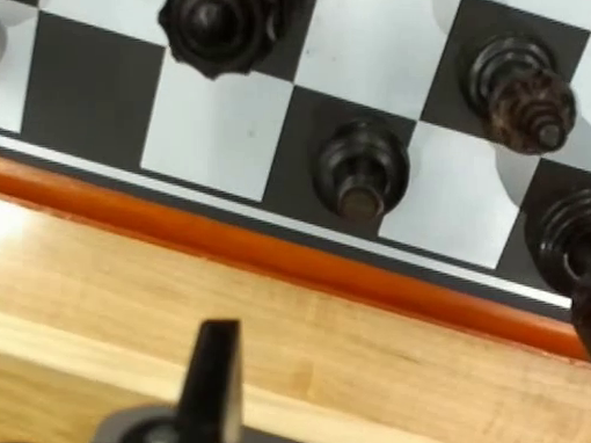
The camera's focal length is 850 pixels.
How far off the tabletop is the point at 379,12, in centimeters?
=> 1.8
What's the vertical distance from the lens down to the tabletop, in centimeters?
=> 27.4
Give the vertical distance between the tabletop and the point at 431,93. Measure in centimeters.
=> 1.9
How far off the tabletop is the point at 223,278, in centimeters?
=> 0.0
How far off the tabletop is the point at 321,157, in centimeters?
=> 2.7
